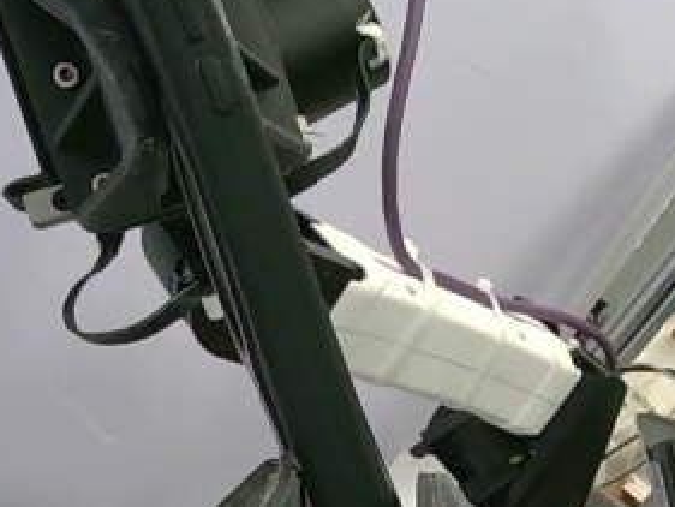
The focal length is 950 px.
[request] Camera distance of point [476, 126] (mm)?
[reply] That's 835mm.
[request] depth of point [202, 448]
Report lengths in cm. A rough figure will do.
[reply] Approximately 84cm.
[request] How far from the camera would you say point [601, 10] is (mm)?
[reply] Depth: 834mm.
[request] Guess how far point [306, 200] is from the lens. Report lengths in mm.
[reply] Depth: 811mm.
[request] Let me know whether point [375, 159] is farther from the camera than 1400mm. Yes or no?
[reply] no
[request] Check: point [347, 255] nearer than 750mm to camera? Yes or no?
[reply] yes
